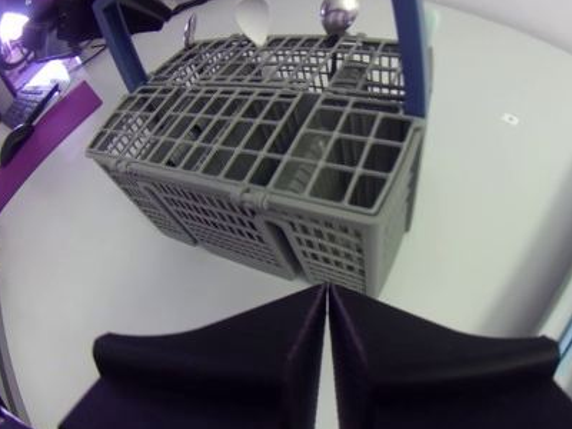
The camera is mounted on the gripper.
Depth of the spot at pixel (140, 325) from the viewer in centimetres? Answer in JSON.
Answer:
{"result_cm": 25.4}
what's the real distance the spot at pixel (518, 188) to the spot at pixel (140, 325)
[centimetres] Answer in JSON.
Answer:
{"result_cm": 35.5}
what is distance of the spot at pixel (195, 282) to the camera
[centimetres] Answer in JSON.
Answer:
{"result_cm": 26.5}
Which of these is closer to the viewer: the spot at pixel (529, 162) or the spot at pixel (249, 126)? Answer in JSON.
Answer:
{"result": "spot at pixel (249, 126)"}
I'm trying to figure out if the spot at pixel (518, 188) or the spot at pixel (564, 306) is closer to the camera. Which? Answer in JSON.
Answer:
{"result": "spot at pixel (564, 306)"}
